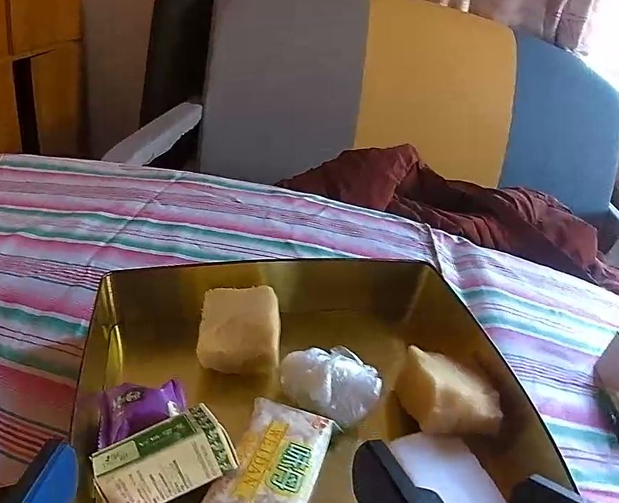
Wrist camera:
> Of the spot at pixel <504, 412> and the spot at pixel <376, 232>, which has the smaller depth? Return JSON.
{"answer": "spot at pixel <504, 412>"}
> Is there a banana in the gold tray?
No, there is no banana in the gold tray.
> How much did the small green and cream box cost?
The photo doesn't show what the box cost, so I can't tell.
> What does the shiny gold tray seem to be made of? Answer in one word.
Metal
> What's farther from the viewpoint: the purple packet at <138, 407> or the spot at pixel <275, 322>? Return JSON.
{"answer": "spot at pixel <275, 322>"}
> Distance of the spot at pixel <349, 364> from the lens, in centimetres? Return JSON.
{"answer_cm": 28.0}
